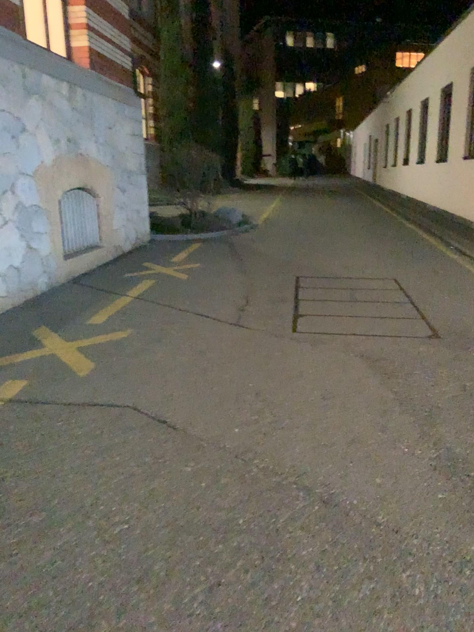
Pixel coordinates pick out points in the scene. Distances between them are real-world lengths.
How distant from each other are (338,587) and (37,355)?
2.79 metres

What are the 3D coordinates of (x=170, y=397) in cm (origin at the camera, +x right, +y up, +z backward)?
(-40, -53, -317)

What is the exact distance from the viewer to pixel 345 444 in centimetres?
267

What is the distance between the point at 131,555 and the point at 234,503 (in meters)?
0.49

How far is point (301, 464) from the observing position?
250 centimetres

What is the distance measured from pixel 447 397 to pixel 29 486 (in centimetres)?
238

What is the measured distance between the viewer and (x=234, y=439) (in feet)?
8.90

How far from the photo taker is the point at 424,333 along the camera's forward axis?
432 centimetres

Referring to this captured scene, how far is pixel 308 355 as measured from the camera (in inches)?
151

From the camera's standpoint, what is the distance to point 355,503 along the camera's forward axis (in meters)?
2.20

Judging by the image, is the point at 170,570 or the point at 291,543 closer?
the point at 170,570

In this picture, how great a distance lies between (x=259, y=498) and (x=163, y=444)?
641mm

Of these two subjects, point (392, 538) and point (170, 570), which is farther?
point (392, 538)

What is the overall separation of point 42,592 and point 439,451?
6.14ft

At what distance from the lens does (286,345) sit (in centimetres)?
403

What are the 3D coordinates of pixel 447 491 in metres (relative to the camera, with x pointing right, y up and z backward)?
(0.92, -0.79, -2.29)

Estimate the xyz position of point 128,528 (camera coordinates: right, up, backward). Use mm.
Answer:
(-421, -857, -2051)

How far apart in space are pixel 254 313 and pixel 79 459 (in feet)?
8.39

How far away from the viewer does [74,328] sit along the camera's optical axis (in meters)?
4.40

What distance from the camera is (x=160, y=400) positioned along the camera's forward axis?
3.14 m
